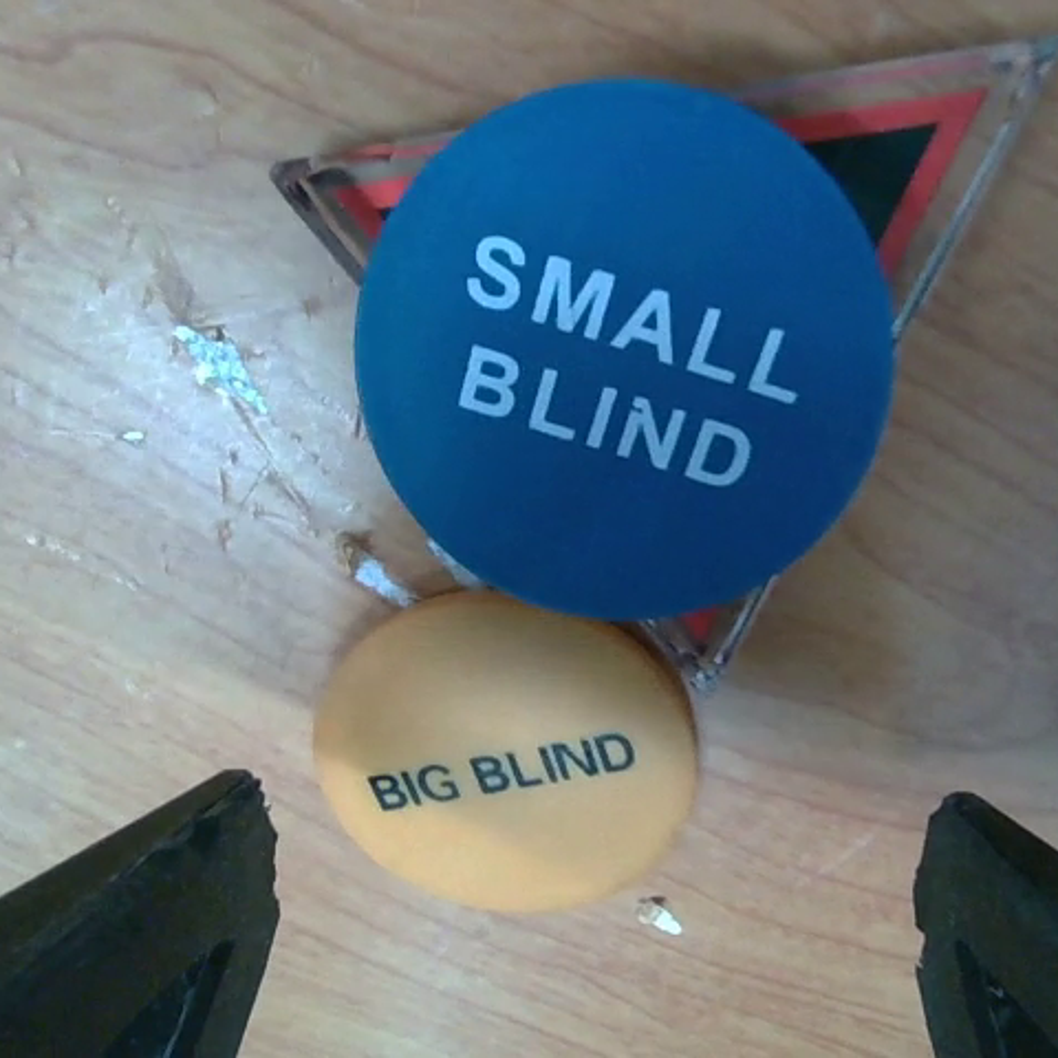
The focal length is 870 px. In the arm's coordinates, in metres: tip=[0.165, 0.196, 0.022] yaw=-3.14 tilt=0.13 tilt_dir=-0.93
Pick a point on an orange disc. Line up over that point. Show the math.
Orange disc: at (508, 743)
Going straight down, the gripper lands at: (612, 761)
Error right in the image ≈ -0.013 m
Error up in the image ≈ 0.002 m
Image right, in the arm's axes = (cos(yaw), sin(yaw)) = (cos(-3.14), sin(-3.14)) = (-1.000, -0.002)
Image up, in the arm's axes = (-sin(yaw), cos(yaw)) = (0.002, -1.000)
Move = error right · image right + error up · image up = -0.013 · (-1.000, -0.002) + 0.002 · (0.002, -1.000) = (0.013, -0.002) m
Target = tip + move = (0.165, 0.196) + (0.013, -0.002) = (0.178, 0.194) m
Length of the move = √(0.013² + (-0.002)²) = 0.013 m
Lined up before moving (within 0.02 m)? 0.013 < 0.02, so yes
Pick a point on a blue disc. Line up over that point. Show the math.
Blue disc: at (624, 314)
Going straight down, the gripper lands at: (612, 761)
Error right in the image ≈ 0.002 m
Error up in the image ≈ 0.055 m
Image right, in the arm's axes = (cos(yaw), sin(yaw)) = (cos(-3.14), sin(-3.14)) = (-1.000, -0.002)
Image up, in the arm's axes = (-sin(yaw), cos(yaw)) = (0.002, -1.000)
Move = error right · image right + error up · image up = 0.002 · (-1.000, -0.002) + 0.055 · (0.002, -1.000) = (-0.002, -0.055) m
Target = tip + move = (0.165, 0.196) + (-0.002, -0.055) = (0.163, 0.141) m
Length of the move = √((-0.002)² + (-0.055)²) = 0.055 m
Lined up before moving (within 0.02 m)? 0.055 ≥ 0.02, so no
